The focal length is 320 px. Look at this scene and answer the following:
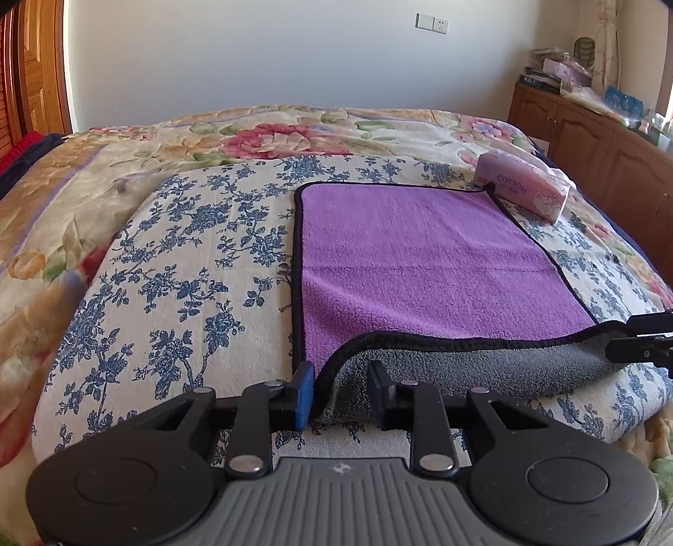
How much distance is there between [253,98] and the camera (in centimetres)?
141.3

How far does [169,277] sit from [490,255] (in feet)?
1.027

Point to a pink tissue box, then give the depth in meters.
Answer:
(526,189), 0.420 meters

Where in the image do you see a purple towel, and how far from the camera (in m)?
(426, 263), 0.289 m

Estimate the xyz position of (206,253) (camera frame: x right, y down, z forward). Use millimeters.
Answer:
(-124, -20, 290)

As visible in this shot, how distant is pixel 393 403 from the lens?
0.094 meters

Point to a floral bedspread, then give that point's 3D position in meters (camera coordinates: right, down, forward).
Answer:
(166, 271), at (-0.155, -0.003, 0.266)

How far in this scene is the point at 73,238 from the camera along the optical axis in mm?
335

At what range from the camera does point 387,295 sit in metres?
0.253

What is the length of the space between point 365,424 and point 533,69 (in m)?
2.022

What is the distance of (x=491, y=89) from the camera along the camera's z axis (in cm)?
147.5

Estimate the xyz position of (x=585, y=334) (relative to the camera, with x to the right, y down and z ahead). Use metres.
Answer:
(0.213, 0.049, 0.210)

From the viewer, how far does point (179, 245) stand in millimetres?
299

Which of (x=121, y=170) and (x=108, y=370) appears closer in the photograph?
(x=108, y=370)

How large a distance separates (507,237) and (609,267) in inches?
7.47

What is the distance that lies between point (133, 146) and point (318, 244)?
60.6 centimetres

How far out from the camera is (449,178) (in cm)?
49.6

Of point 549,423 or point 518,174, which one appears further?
point 518,174

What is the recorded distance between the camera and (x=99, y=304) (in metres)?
0.226

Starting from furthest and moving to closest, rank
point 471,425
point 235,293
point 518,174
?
point 518,174, point 235,293, point 471,425
